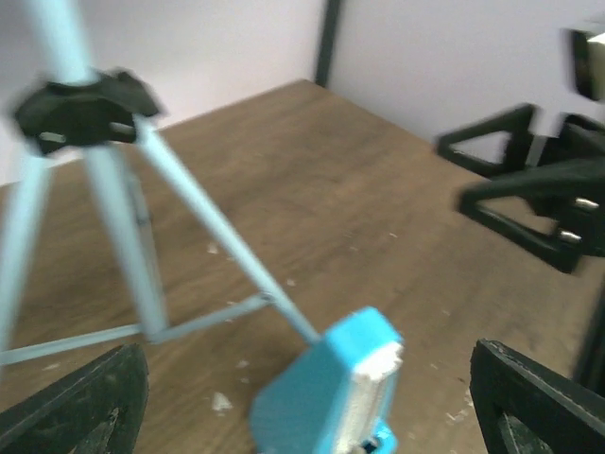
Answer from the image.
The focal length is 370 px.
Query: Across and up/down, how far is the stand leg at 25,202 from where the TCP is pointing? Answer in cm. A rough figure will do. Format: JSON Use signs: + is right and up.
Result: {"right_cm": -14, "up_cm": 1}
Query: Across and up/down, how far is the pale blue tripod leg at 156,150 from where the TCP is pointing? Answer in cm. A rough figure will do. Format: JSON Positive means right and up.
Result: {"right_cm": -8, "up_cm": 3}
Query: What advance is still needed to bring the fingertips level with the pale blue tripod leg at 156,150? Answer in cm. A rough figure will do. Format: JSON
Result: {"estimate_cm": 13}
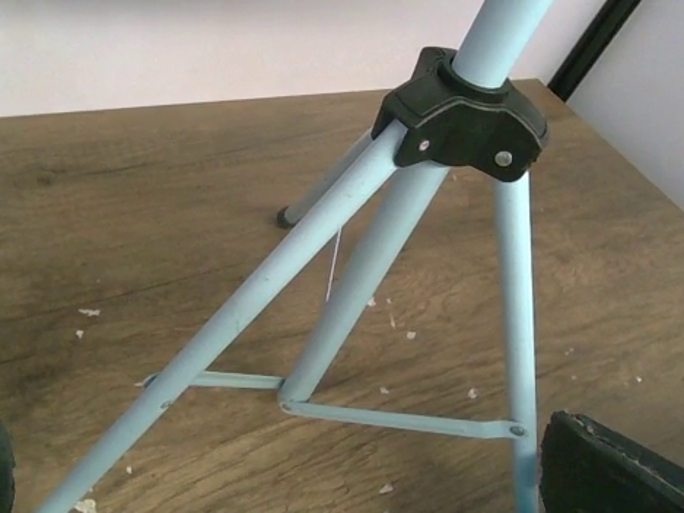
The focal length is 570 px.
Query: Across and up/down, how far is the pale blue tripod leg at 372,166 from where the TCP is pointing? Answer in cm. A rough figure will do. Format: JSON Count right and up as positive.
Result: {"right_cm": 3, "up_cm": 1}
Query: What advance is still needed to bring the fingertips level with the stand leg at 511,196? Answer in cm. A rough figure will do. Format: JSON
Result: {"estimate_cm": 13}
